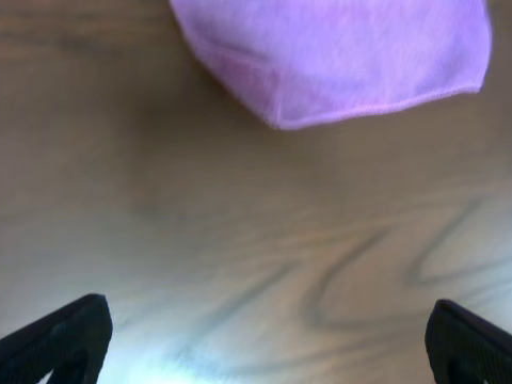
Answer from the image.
Measured left/right from the fingertips, the purple cloth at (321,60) sits 44 millimeters to the right.
In the end effector frame, the vertical misalignment between the approach axis and the purple cloth is 46 millimeters up.
Along the gripper's pointing direction, the purple cloth lies ahead of the fingertips by 220 millimeters.
